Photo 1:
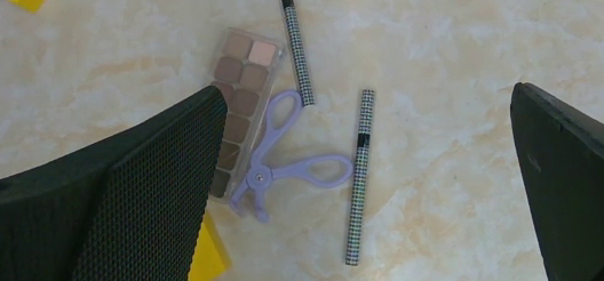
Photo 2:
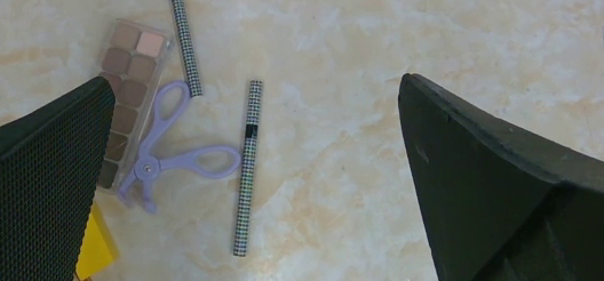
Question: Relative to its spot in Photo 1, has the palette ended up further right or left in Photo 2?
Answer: left

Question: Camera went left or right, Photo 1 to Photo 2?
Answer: right

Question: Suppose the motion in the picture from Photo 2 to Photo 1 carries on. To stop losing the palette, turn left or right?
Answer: right

